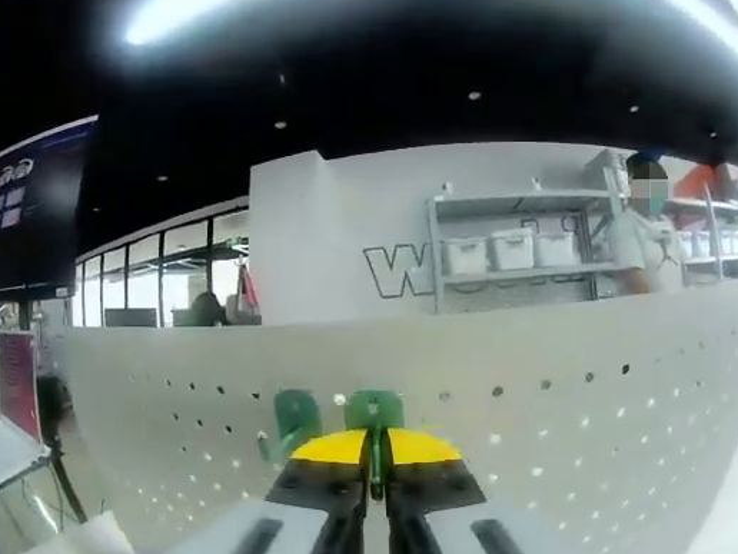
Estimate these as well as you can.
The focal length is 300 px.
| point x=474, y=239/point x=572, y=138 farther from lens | point x=572, y=138 |
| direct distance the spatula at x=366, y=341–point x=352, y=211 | not visible |
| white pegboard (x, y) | x=582, y=408 |
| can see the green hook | true |
